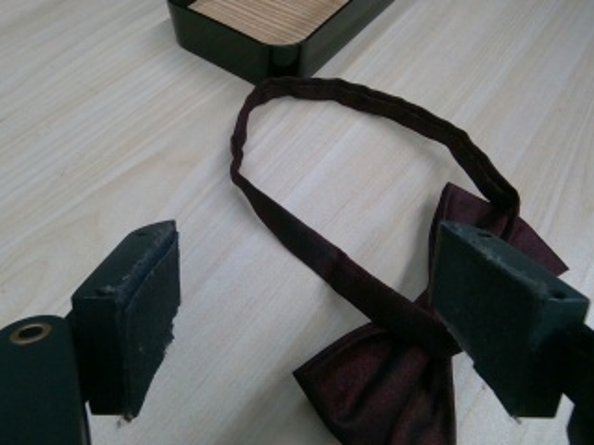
- camera distance difference the spot at pixel [422, 171] vs the bow @ [379, 381]: 6.4 cm.
- the spot at pixel [299, 286] range from camera: 17.1 cm.
- lens-to-spot at pixel [375, 295] distance: 15.2 cm.
- camera range to the spot at pixel [513, 379]: 7.6 cm.
- the spot at pixel [442, 65] camera distance: 25.3 cm.
- the spot at pixel [416, 330] distance to camera: 14.4 cm.
- estimated depth of the spot at pixel [110, 151]: 20.4 cm.
- dist the bow @ [379, 381] to the spot at pixel [416, 330]: 2.2 cm.
